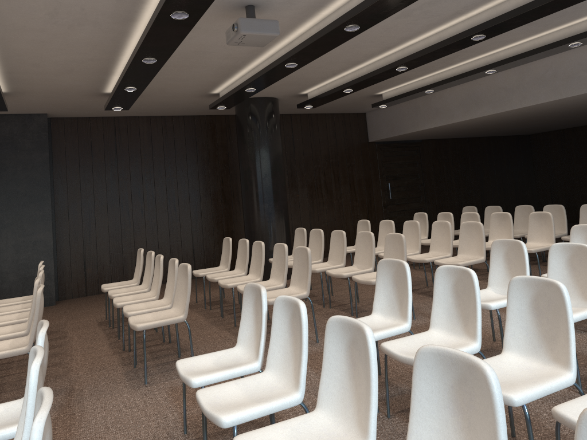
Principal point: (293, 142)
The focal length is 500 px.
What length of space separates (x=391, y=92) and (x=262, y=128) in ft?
8.18

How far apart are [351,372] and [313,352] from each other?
258 centimetres

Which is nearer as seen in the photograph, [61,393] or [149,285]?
[61,393]

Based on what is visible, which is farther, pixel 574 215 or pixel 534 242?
pixel 574 215

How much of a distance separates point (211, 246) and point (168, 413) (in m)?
6.27

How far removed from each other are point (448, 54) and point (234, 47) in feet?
8.26

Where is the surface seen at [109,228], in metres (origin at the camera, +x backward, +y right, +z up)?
(-9.01, -3.30, -1.55)

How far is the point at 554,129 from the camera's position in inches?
519

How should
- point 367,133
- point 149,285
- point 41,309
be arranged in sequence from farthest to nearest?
point 367,133
point 149,285
point 41,309

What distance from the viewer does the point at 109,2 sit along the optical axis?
163 inches

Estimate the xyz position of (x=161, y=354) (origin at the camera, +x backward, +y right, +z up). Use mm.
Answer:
(-4956, -1303, -2091)

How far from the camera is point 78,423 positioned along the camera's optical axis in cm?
352

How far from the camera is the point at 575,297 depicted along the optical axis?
12.2ft

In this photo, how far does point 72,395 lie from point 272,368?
2242 millimetres

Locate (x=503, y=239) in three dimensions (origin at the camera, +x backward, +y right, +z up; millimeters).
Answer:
(-4372, 1823, -847)

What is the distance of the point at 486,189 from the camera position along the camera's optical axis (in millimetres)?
13160

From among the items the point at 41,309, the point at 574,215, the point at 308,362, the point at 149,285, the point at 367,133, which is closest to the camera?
the point at 41,309

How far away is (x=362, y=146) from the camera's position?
11.6m

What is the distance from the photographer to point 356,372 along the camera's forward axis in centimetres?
216

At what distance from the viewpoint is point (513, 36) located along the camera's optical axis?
6308 mm

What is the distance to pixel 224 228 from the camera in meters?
9.94

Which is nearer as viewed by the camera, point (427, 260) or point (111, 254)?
point (427, 260)

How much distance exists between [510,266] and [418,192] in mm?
7962
